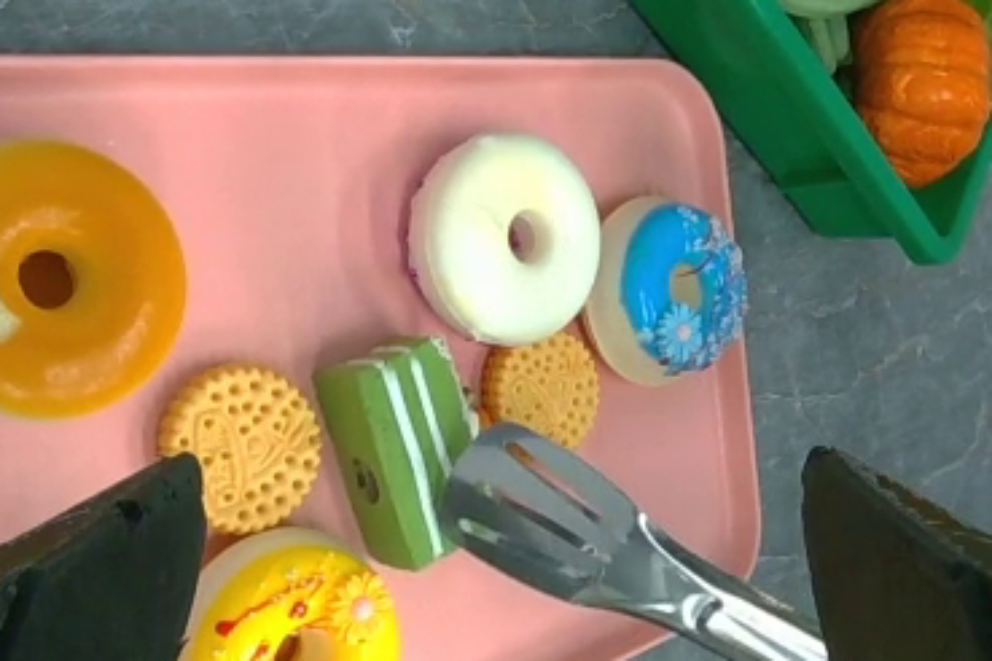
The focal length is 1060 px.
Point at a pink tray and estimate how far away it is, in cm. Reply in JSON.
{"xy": [286, 165], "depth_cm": 31.6}
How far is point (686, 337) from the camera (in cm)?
37.4
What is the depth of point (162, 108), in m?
0.292
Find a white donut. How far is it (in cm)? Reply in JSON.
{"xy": [506, 216], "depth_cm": 33.0}
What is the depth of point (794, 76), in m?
0.378
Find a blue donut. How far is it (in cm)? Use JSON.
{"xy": [686, 337], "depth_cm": 37.4}
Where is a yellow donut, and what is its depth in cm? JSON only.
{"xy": [33, 270], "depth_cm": 24.9}
